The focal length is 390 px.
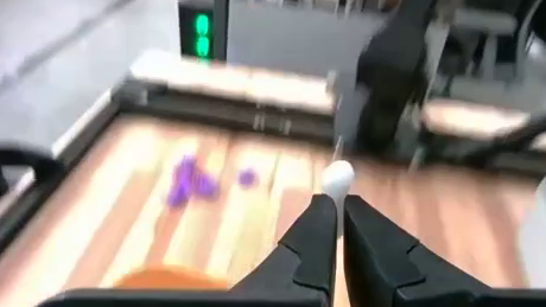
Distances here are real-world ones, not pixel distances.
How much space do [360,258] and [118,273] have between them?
347 millimetres

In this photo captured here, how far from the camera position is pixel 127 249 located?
15.39 inches

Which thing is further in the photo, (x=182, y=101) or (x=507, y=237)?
(x=182, y=101)

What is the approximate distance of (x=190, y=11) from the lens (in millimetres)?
1920

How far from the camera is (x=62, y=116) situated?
6.526 feet

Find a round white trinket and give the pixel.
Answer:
(337, 179)

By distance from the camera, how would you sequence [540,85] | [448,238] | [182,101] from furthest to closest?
[540,85]
[182,101]
[448,238]

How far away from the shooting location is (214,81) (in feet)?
2.099

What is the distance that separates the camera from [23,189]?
42.2 cm

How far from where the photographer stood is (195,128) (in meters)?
0.552

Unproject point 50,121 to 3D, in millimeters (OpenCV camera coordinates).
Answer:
(-1079, -157, 1955)

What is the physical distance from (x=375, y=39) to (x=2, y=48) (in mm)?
2728

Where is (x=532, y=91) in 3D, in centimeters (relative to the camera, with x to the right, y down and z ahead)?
(178.0, -42.4, 247.4)

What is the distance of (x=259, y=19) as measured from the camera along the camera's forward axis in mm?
1405

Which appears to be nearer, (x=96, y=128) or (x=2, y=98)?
(x=96, y=128)

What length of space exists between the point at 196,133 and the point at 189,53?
5.349 ft

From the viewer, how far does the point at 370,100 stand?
0.505 m

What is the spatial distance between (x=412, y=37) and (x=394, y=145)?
0.154 m
